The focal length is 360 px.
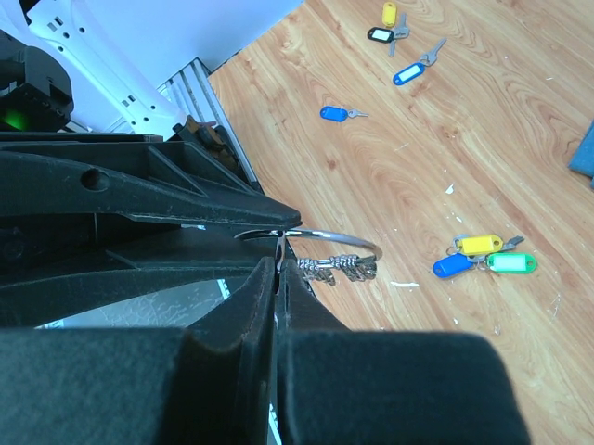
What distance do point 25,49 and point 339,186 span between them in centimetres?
39.4

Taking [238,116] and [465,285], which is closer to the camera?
[465,285]

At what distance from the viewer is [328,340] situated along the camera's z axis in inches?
1.29

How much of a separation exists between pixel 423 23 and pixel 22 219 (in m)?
0.616

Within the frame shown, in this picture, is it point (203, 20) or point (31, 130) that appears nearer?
point (31, 130)

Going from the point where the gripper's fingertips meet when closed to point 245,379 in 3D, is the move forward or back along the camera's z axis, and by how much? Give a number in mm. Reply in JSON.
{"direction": "back", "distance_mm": 99}

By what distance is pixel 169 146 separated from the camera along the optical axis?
0.590 feet

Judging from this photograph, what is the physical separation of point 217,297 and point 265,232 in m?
0.414

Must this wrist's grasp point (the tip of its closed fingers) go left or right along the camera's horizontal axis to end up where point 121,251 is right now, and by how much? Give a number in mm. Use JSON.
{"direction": "left", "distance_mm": 68}

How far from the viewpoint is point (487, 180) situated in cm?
45.5

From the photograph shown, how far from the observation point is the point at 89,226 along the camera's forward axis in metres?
0.159

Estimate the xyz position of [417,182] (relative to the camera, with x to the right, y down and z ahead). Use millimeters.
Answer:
(168, -52, 492)

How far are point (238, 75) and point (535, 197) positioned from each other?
547mm

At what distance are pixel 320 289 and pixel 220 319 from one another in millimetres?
425

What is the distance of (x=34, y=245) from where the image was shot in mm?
142

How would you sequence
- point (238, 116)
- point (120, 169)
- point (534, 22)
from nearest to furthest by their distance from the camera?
1. point (120, 169)
2. point (534, 22)
3. point (238, 116)

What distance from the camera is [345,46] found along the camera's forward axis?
0.618 metres

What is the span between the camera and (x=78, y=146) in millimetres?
143

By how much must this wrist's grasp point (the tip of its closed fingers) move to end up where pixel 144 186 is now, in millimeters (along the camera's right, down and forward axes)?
(-51, -32, -11)

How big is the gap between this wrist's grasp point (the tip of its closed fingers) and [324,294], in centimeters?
35.9

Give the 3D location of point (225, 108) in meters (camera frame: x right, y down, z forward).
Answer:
(-0.131, -0.215, 0.690)

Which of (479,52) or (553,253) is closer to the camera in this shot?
(553,253)

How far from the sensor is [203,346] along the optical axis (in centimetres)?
4.0

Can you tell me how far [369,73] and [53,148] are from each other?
0.536m

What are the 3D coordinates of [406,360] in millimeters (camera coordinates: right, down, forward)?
(10, 12, 32)

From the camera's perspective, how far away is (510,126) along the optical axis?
0.465m

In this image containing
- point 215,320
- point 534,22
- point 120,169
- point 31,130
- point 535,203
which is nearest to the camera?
point 215,320
